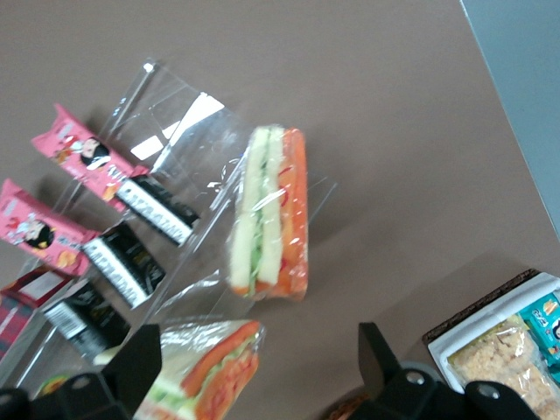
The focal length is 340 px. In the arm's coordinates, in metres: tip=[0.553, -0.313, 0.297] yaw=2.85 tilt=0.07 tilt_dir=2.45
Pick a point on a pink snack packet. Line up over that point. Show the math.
Pink snack packet: at (30, 227)
Where the gripper would land: (262, 257)
Offset right in the picture ≈ -0.257 m
Offset up in the picture ≈ 0.006 m
Picture right, in the arm's axes = (cos(yaw), sin(yaw)) = (cos(2.85), sin(2.85)) = (-0.958, 0.287)
Picture up, in the arm's axes = (-sin(yaw), cos(yaw)) = (-0.287, -0.958)
Move = offset right · picture right + offset up · picture up = -0.257 · (-0.958, 0.287) + 0.006 · (-0.287, -0.958) = (0.244, -0.080) m
Goal = tip + move = (0.553, -0.313) + (0.244, -0.080) = (0.797, -0.393) m
Distance to move = √(0.244² + (-0.080)²) = 0.257 m
Lined up before the move (within 0.02 m)? 0.257 ≥ 0.02, so no
